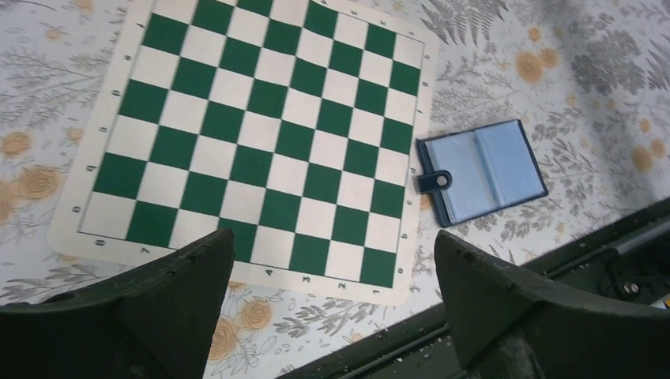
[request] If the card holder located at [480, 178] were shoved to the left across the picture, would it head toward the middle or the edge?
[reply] the middle
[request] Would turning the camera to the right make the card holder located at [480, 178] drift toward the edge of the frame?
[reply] no
